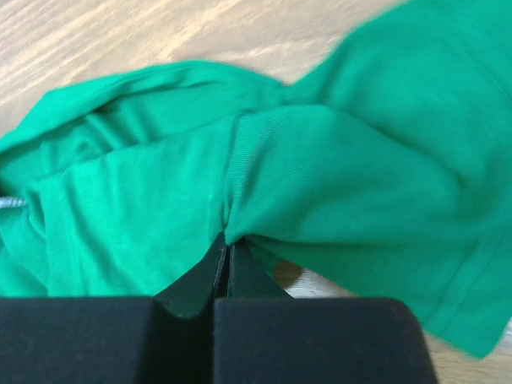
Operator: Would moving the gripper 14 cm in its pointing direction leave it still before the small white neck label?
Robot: no
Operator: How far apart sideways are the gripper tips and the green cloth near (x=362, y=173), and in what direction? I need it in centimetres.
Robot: right: 5.1 cm
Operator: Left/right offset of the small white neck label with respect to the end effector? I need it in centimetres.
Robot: left: 16.6 cm
